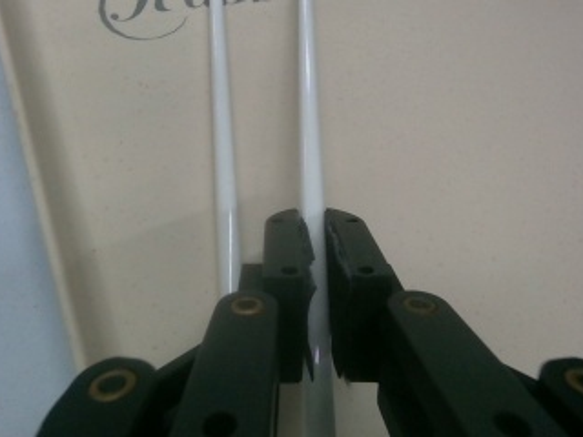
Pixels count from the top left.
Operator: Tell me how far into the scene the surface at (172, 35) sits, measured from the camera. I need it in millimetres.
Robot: 135mm
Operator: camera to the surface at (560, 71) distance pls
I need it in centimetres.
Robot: 18.3cm
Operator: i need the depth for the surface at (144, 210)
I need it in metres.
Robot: 0.113m
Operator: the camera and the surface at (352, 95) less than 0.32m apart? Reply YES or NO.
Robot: YES
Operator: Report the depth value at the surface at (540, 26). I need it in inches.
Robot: 7.5in
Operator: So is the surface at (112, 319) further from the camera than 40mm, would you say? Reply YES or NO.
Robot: YES
